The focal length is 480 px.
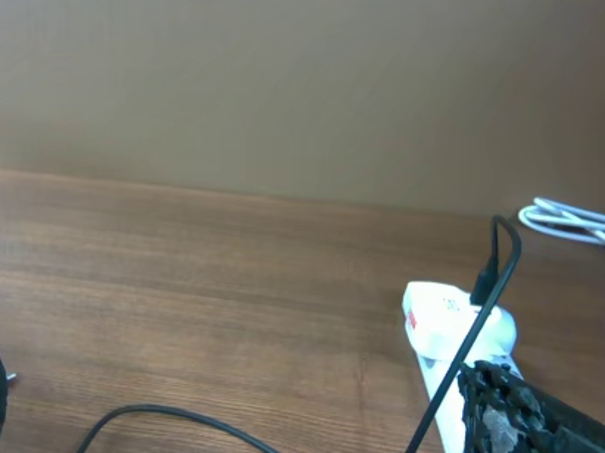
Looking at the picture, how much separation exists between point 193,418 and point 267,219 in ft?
0.984

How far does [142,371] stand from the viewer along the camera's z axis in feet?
1.093

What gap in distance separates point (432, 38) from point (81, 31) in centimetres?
40.6

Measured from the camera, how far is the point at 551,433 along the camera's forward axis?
77mm

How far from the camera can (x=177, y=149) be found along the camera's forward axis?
60.2cm

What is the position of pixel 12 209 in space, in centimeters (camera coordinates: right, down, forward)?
(-33.6, -1.9, 51.3)

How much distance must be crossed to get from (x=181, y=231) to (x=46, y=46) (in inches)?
11.31

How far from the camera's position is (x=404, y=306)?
45.4cm

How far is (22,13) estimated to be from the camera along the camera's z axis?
1.703 ft

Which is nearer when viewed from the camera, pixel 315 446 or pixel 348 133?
pixel 315 446

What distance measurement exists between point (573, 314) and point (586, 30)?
30.6cm

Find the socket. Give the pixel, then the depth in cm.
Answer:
(446, 319), 35.1 cm

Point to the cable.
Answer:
(168,411)

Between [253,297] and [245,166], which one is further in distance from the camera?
[245,166]

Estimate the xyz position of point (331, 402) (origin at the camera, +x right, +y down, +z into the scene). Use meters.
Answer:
(0.019, 0.121, 0.339)

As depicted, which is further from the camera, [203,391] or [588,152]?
[588,152]

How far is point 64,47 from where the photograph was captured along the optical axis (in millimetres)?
538

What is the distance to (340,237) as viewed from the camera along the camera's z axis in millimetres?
560

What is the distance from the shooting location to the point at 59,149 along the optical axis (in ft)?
1.962
